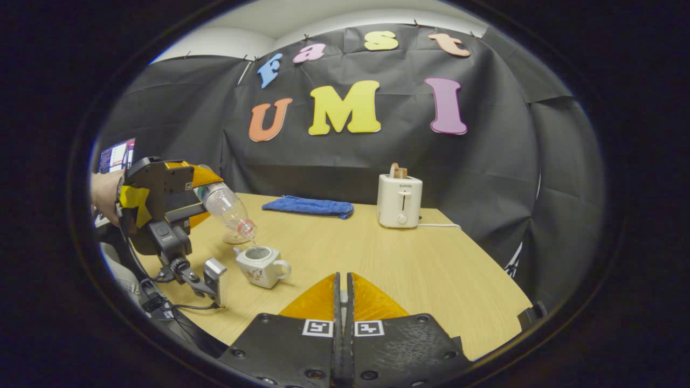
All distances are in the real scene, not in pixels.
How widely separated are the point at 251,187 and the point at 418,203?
95.1cm

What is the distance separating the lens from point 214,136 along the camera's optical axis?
87.9 cm

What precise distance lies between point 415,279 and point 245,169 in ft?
3.626

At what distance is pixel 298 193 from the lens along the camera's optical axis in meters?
0.866

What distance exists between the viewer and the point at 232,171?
98.4 cm

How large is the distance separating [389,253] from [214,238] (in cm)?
47.2

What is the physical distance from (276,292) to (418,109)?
789 millimetres

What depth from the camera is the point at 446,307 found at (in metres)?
0.174

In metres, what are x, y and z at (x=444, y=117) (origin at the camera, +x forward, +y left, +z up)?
(0.524, -0.390, 0.363)

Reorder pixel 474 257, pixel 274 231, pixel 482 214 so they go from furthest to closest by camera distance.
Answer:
pixel 482 214 > pixel 274 231 > pixel 474 257

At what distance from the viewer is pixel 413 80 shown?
1.799ft

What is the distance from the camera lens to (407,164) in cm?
66.1

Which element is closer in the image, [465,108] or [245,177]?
[465,108]

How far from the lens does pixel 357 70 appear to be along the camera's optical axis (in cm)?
63.8

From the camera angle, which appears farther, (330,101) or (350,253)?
(330,101)

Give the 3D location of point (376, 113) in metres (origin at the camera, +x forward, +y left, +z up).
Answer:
(0.658, -0.133, 0.416)

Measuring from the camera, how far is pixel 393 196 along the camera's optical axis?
1.613 feet

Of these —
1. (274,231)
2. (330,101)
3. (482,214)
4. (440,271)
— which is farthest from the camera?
(330,101)

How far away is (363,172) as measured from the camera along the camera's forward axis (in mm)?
736

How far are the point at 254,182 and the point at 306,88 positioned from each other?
70.6 centimetres

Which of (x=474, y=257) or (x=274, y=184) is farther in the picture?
(x=274, y=184)

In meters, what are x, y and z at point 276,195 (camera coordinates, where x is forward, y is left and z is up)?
(0.916, 0.393, 0.019)

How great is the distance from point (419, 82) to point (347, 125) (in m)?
0.415
